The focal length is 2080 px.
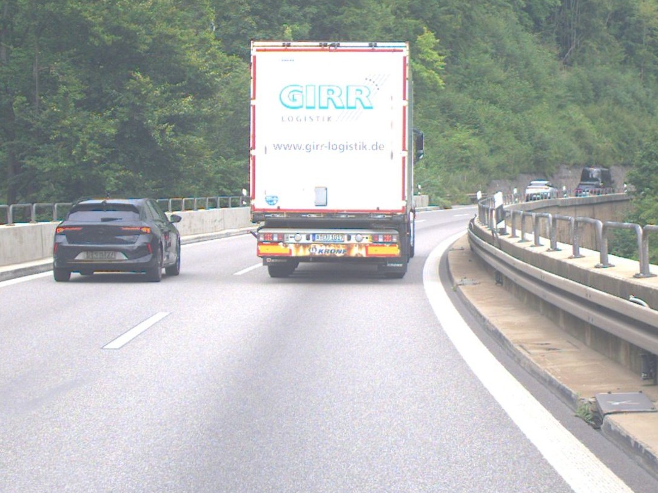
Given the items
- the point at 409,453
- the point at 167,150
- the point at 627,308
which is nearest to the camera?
the point at 409,453

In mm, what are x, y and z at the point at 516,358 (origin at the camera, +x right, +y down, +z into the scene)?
(1739, 1030, 19329)

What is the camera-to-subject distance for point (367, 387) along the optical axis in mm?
16517

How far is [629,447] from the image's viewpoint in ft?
41.6

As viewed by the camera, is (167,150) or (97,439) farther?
(167,150)

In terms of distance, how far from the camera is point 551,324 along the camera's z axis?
2211 cm

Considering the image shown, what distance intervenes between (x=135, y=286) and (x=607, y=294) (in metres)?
16.2

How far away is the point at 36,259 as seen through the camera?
3949 centimetres

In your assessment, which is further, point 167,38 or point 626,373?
point 167,38

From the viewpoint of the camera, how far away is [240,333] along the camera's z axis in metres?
22.4

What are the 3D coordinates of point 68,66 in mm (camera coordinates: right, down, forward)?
(-9010, -6206, 71649)

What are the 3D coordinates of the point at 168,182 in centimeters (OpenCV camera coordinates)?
(-574, -226, 7398)

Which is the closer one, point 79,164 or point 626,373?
point 626,373

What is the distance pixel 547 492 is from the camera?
1058cm

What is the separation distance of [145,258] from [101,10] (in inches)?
1415

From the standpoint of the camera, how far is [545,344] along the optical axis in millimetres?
19470

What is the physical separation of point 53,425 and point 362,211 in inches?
767

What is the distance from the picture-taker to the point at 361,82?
32.7 m

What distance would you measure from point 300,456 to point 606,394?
11.7 feet

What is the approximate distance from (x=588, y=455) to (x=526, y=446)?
1.59 feet

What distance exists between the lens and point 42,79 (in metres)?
77.6

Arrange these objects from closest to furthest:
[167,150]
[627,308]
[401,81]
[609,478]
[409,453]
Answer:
[609,478] < [409,453] < [627,308] < [401,81] < [167,150]

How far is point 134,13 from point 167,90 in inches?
112
